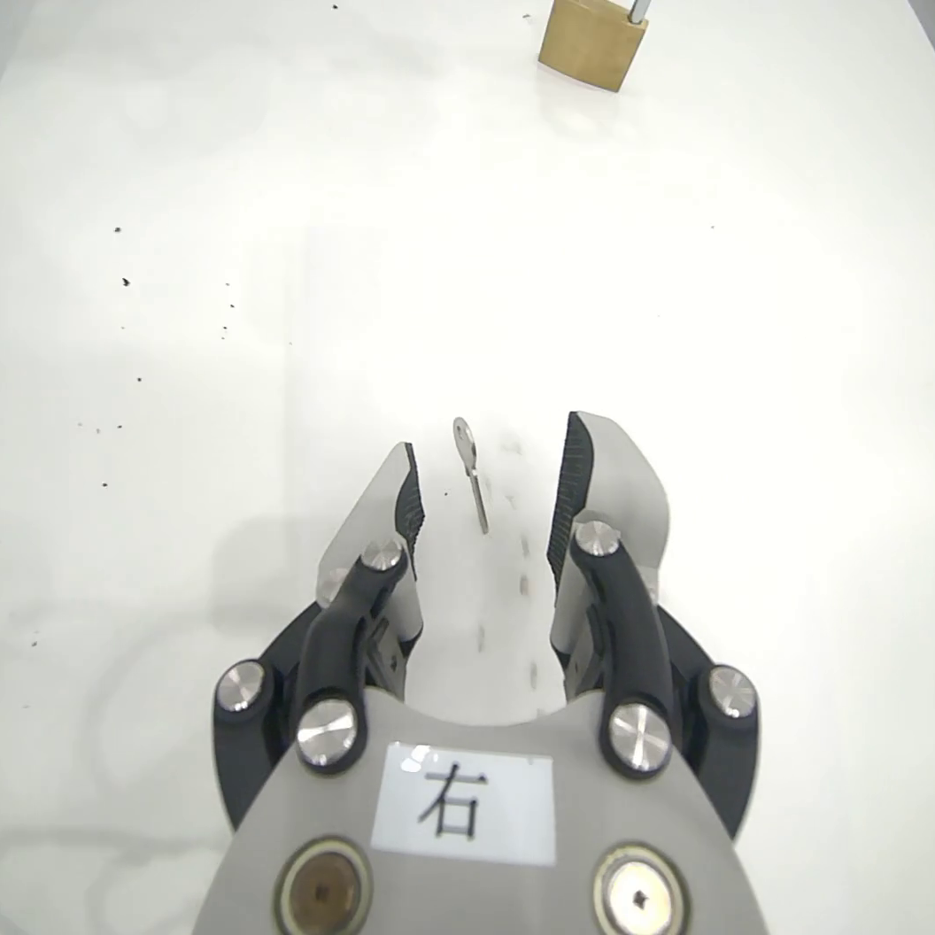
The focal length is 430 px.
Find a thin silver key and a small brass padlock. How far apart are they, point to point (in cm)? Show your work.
Thin silver key: at (469, 473), depth ≈ 15.3 cm
Small brass padlock: at (591, 42), depth ≈ 18.8 cm
Offset across the image ≈ 20.4 cm
Depth offset = 18.8 - 15.3 = 3.5 cm
Total distance = √(offset across the image² + depth offset²) = √(20.4² + 3.5²) = 20.7 cm
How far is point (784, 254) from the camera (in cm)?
18.6
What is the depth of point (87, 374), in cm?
15.0
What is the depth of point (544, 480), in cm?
15.5
